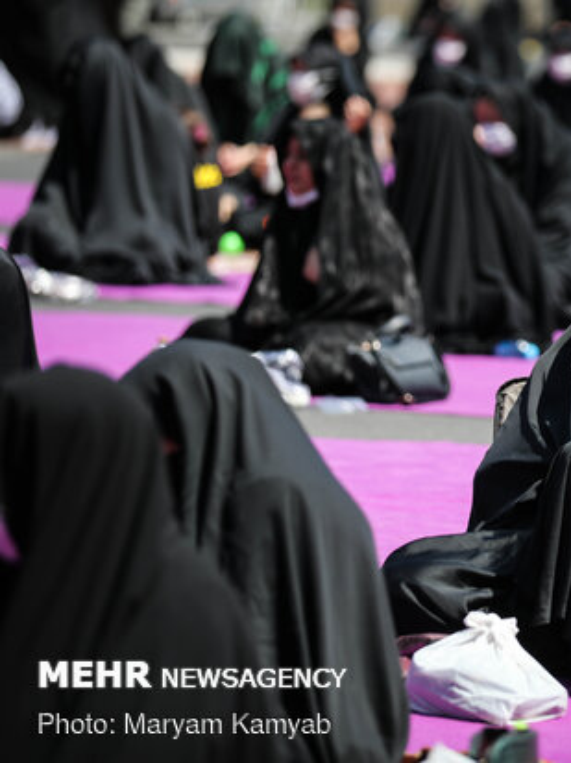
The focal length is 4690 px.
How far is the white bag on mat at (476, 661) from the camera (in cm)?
952.3
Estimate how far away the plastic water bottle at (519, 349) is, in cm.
2079.7
